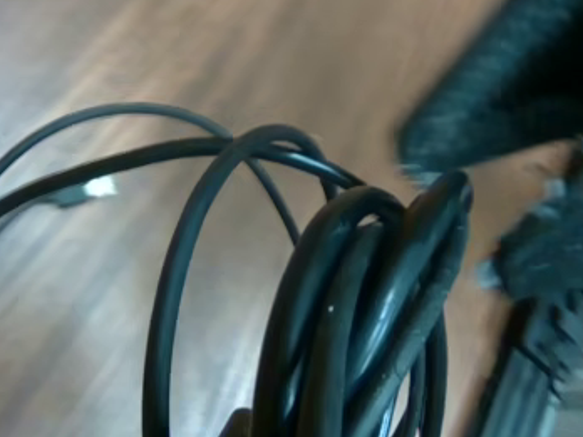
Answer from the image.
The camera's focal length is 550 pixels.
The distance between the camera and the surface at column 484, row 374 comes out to 42.9 centimeters.
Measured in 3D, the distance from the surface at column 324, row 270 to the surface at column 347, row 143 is 31.7 centimeters.
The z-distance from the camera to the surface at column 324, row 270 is 7.9 centimeters.
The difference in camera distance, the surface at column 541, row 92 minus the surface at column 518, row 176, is -34.8 centimeters.
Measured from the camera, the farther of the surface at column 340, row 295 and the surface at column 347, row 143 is the surface at column 347, row 143.
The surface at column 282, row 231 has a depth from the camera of 35.3 centimeters.
